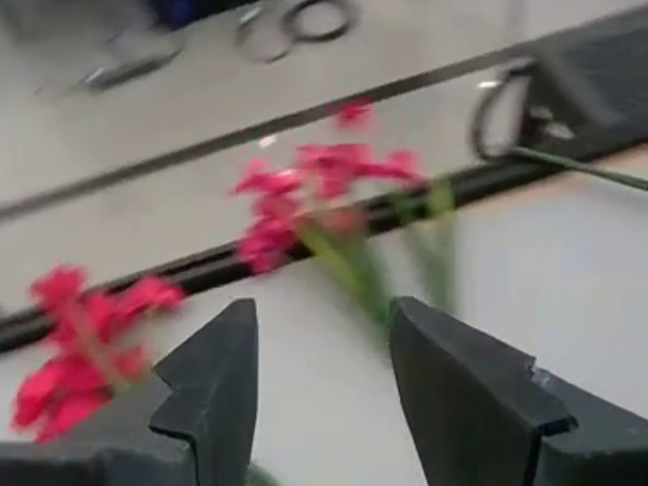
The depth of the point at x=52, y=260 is 1599 millimetres.
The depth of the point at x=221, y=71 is 2076 millimetres.
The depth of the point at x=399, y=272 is 381 millimetres.
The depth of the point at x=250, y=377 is 91 millimetres.
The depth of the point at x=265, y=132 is 1833 millimetres.
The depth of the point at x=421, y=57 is 1967 millimetres.
